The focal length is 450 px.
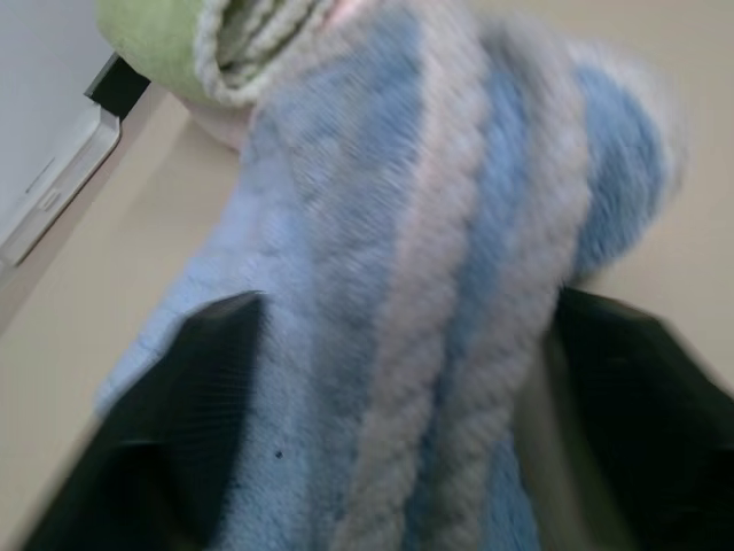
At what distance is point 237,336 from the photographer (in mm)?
86

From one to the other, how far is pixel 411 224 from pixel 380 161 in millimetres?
13

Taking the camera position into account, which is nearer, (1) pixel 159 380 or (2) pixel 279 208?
(1) pixel 159 380

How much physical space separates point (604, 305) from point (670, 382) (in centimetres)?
1.4

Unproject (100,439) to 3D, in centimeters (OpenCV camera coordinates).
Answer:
(-3.6, 2.2, 6.1)

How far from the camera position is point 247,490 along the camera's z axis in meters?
0.080

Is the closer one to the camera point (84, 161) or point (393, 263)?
point (393, 263)

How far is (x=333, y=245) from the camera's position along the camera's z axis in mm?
78

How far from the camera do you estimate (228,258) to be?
12.4 centimetres

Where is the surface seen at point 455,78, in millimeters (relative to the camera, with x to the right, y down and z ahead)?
(14, -30, 69)

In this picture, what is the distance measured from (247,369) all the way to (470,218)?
0.169ft

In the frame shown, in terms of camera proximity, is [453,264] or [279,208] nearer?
[453,264]

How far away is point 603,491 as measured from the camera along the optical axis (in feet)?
0.236

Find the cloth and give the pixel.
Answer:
[424,288]

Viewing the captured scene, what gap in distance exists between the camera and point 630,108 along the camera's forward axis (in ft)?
0.246

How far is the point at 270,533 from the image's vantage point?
76 millimetres

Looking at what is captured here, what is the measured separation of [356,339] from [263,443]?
3.0 cm

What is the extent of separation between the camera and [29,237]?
0.454m
